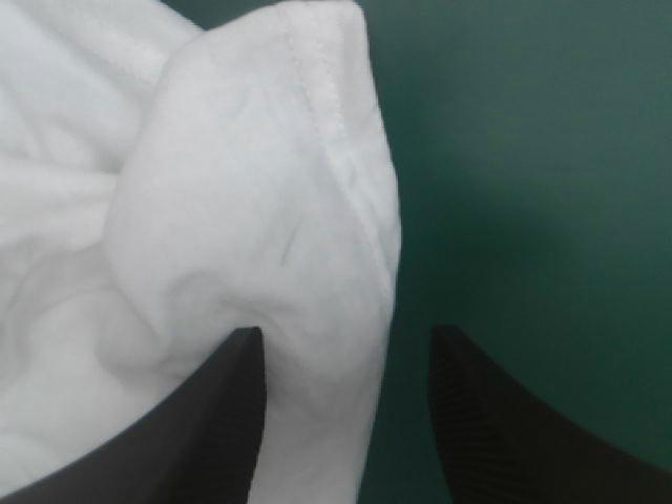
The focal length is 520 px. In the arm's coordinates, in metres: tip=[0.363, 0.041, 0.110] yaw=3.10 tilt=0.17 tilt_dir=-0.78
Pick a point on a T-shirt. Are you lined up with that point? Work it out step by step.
T-shirt: at (294, 242)
Spot straight below the gripper: (345, 343)
Error right in the image: about -0.014 m
Error up in the image: about 0.025 m
Image right, in the arm's axes = (cos(yaw), sin(yaw)) = (cos(3.10), sin(3.10)) = (-0.999, 0.042)
Image up, in the arm's axes = (-sin(yaw), cos(yaw)) = (-0.042, -0.999)
Move = error right * image right + error up * image up = -0.014 * (-0.999, 0.042) + 0.025 * (-0.042, -0.999) = (0.013, -0.026) m
Goal = tip + move = (0.363, 0.041) + (0.013, -0.026) = (0.376, 0.015) m
Length of the move = sqrt(0.013^2 + (-0.026)^2) = 0.029 m
Lined up (within 0.02 m)? 0.029 >= 0.02, so no
